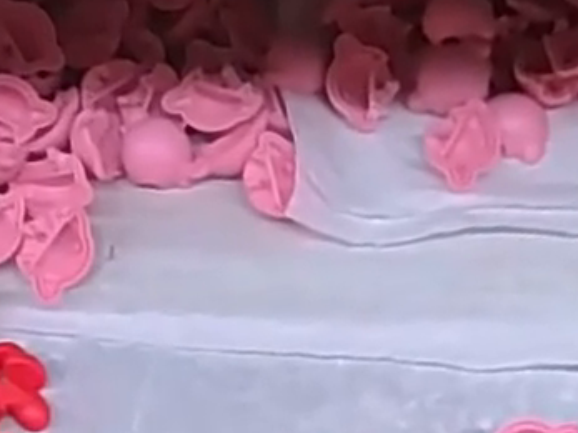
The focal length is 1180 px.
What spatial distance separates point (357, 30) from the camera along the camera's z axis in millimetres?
498

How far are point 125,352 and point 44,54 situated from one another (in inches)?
5.08

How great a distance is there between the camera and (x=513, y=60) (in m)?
0.483

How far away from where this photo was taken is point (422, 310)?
450 millimetres

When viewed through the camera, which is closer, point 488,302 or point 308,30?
point 488,302

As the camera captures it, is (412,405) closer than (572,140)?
Yes

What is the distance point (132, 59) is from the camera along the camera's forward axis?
19.16 inches

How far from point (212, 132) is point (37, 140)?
0.071 metres

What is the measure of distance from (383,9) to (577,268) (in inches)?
5.33

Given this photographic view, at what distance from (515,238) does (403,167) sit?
2.09 inches

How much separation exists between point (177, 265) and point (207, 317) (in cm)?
2.4

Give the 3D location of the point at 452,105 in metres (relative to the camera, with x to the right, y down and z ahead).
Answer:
(0.065, -0.044, 0.479)

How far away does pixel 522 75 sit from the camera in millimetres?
482

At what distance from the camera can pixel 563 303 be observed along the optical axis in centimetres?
44.6

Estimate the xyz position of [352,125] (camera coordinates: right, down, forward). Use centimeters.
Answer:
(2.5, -3.7, 48.5)

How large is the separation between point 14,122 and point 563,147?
221 millimetres

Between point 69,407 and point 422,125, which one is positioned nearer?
point 69,407

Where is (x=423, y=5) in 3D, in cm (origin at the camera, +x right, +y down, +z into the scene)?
(5.6, -8.8, 50.2)

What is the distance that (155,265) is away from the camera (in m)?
0.458

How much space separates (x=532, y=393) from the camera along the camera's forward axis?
0.435m

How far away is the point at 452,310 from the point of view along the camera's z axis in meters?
0.449
